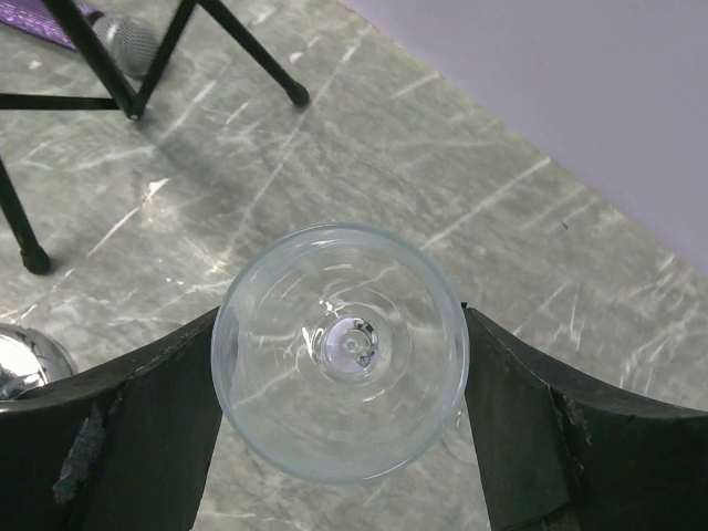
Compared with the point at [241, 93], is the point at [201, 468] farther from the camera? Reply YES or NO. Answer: NO
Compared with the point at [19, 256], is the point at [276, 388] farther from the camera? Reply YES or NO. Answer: NO
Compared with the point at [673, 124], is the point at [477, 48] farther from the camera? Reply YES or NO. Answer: YES
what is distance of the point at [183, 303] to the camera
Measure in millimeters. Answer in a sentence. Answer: Measured from the camera, the point at [183, 303] is 381 mm away.
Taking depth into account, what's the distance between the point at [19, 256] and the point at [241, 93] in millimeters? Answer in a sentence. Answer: Between the point at [19, 256] and the point at [241, 93], the distance is 251 mm.
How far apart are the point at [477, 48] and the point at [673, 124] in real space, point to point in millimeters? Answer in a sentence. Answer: distance from the point at [477, 48] to the point at [673, 124] is roughly 186 mm
